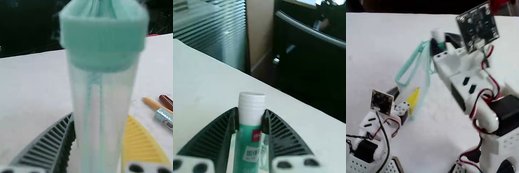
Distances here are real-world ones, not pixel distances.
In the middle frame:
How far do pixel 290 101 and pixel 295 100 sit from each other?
20mm

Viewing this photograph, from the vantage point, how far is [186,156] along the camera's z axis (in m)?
0.077

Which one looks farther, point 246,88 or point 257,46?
point 257,46

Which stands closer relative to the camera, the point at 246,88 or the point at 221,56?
the point at 246,88

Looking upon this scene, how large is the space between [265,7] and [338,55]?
0.810 m

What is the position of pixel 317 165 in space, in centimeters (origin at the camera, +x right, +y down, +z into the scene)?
(2.7, 3.6, 7.6)

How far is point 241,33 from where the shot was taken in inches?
51.47

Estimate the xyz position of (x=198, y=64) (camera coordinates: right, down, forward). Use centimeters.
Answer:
(-24.9, -8.8, 65.3)

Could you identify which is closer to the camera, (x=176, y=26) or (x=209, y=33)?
(x=176, y=26)

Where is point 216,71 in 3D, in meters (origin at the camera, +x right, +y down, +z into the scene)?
(-0.171, -0.058, 0.638)

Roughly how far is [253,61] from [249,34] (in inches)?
11.60

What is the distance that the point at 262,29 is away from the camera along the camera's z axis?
1.366m

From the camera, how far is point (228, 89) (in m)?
0.581

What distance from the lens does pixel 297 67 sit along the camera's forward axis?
0.804 m

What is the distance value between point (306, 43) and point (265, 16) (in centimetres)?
74.7

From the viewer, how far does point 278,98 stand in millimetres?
581

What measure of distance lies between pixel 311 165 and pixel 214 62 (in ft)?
2.150

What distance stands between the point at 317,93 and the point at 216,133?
806mm

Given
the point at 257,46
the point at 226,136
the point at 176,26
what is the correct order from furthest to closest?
the point at 257,46 > the point at 176,26 > the point at 226,136

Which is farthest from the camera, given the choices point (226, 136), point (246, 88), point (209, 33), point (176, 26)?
point (209, 33)

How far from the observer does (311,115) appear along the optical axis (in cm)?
54.5

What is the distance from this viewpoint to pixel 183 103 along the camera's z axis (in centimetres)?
50.3

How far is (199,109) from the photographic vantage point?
0.497 metres
